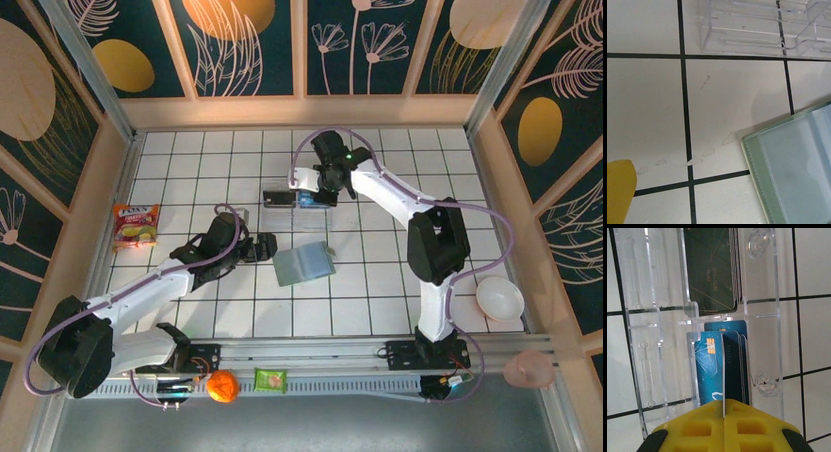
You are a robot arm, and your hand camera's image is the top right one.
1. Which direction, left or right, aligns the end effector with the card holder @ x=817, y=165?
Right
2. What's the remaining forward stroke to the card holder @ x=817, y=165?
3.3 inches
